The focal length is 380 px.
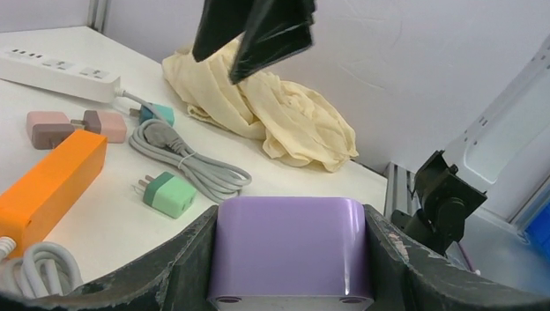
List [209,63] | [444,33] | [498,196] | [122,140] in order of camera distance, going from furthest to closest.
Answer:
1. [498,196]
2. [444,33]
3. [209,63]
4. [122,140]

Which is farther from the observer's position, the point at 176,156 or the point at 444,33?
the point at 444,33

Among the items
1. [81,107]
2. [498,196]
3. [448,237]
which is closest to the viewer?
[448,237]

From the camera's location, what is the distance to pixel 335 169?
2.192 feet

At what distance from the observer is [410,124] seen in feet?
2.55

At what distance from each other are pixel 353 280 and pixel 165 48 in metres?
0.86

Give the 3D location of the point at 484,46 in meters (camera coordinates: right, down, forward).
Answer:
(0.389, -0.203, 0.686)

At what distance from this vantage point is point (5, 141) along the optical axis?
0.44m

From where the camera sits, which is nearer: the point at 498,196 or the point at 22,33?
the point at 22,33

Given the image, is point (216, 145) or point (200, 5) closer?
point (216, 145)

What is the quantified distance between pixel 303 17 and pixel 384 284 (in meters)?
0.27

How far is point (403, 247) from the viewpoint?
97mm

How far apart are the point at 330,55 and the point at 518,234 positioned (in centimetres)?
53.5

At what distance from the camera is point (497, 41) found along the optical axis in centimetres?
67.7

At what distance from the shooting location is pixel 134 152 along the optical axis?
1.676ft

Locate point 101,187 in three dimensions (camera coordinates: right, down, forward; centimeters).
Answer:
(-19.3, 3.6, 43.6)

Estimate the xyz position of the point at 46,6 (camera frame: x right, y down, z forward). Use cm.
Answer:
(-43.4, -28.3, 75.1)

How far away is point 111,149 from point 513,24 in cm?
69.6

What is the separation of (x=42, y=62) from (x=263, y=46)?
0.38 metres

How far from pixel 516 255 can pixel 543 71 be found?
1.378 feet

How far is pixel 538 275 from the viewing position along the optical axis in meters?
0.63

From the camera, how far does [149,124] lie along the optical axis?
525 mm

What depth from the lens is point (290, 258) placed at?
107mm
